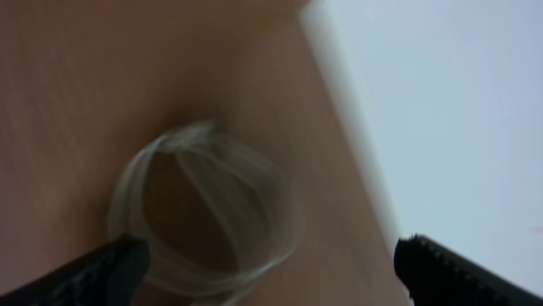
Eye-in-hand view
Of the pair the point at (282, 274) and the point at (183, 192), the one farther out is the point at (282, 274).
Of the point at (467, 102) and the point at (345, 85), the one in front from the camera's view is the point at (467, 102).
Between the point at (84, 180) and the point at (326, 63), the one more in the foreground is the point at (84, 180).
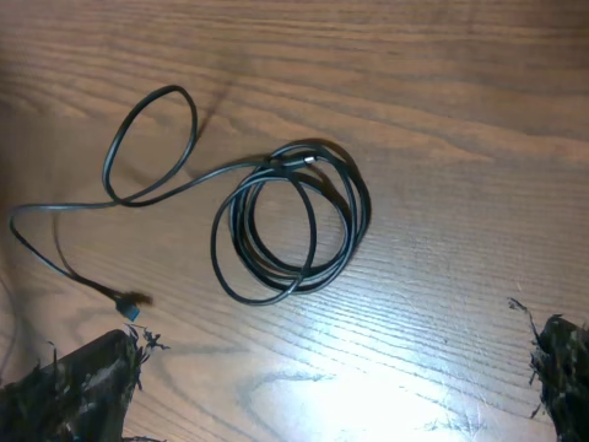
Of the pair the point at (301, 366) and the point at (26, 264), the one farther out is the point at (26, 264).
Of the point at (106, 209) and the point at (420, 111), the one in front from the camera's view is the point at (420, 111).
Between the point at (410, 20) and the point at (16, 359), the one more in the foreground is the point at (410, 20).
